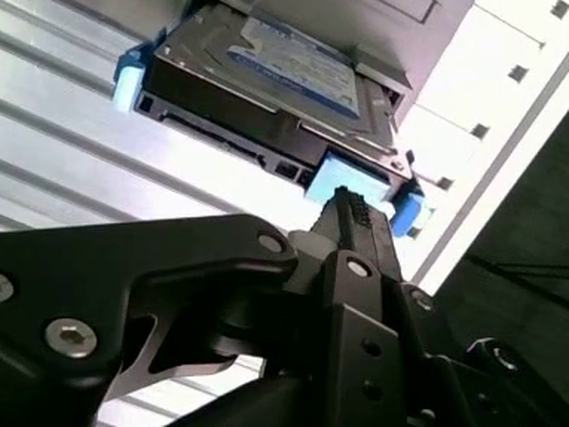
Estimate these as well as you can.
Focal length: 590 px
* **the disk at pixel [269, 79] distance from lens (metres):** 0.23
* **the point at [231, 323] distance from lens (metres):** 0.11
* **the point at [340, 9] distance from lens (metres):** 0.33
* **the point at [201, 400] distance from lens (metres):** 0.47
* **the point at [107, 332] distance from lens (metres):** 0.08
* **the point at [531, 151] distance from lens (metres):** 0.37
